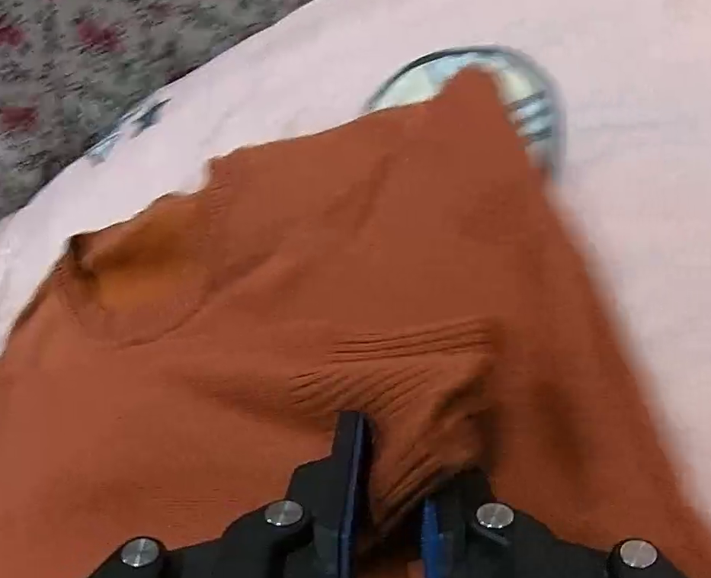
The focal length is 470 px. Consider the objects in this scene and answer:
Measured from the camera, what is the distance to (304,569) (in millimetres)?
69

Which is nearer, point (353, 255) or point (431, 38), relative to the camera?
point (353, 255)

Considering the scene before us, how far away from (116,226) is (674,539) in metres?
0.325

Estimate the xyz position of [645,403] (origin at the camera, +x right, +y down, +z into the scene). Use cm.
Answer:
(7.2, 2.8, 9.9)

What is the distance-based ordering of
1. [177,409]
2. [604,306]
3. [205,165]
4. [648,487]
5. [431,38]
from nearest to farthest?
[648,487]
[604,306]
[177,409]
[431,38]
[205,165]

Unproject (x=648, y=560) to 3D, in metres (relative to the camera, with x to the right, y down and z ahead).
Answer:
(0.049, 0.046, 0.058)

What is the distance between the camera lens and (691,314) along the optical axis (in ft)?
0.338

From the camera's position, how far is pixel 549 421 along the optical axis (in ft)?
0.348

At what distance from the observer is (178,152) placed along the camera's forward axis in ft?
1.019

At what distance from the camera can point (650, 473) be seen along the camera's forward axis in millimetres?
88

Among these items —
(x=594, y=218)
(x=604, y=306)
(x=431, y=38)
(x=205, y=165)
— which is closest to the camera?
(x=604, y=306)

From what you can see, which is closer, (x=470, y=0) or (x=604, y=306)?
(x=604, y=306)

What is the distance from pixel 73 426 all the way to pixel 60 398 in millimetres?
35

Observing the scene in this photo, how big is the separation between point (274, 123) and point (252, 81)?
66 millimetres

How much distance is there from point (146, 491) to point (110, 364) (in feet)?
0.298

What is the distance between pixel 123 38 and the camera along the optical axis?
35.7 cm

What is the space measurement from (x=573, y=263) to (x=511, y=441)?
0.053 m

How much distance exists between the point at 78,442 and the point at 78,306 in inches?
4.49

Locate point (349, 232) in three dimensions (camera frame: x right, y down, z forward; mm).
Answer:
(-2, -22, 184)

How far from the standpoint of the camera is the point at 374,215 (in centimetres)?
18.0

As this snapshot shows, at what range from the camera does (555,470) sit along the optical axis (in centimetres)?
9.9

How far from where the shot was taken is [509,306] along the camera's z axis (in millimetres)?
128

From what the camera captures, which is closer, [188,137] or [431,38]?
[431,38]
